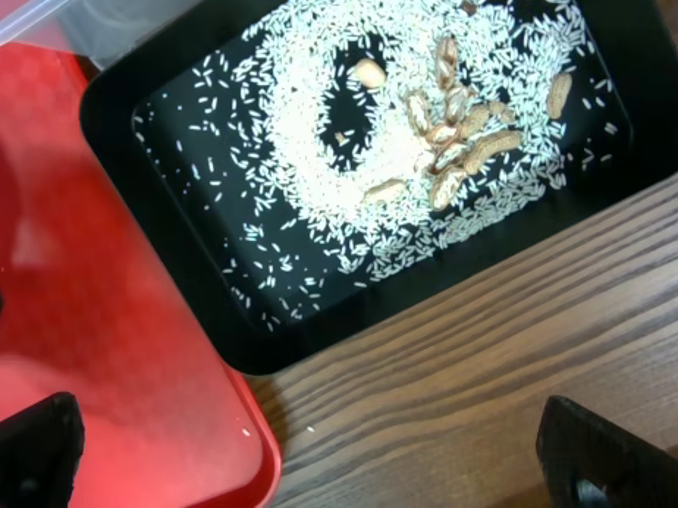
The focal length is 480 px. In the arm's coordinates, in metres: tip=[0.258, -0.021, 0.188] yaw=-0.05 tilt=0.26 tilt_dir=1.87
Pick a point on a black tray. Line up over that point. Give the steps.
Black tray: at (658, 109)
Spot straight below the gripper: (340, 242)
Offset right in the picture ≈ 0.158 m
Offset up in the picture ≈ 0.076 m
Picture right, in the arm's axes = (cos(yaw), sin(yaw)) = (cos(-0.05), sin(-0.05)) = (0.999, -0.050)
Picture up, in the arm's axes = (-sin(yaw), cos(yaw)) = (0.050, 0.999)
Move = offset right × picture right + offset up × picture up = 0.158 × (0.999, -0.050) + 0.076 × (0.050, 0.999) = (0.162, 0.068) m
Target = tip + move = (0.258, -0.021) + (0.162, 0.068) = (0.420, 0.047) m
Distance to move = √(0.162² + 0.068²) = 0.176 m
Already lined up (within 0.02 m)? 0.176 ≥ 0.02, so no
